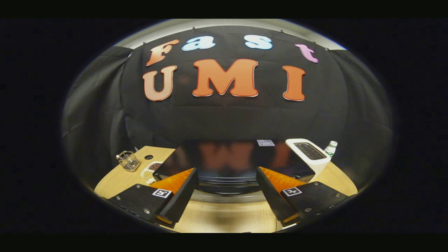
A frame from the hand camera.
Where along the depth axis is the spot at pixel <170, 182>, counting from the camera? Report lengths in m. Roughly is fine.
0.10
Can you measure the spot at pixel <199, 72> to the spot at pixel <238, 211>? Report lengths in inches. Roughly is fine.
28
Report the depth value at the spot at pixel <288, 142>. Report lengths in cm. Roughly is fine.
47
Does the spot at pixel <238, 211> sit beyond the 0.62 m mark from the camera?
no
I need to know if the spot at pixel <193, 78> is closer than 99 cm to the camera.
yes
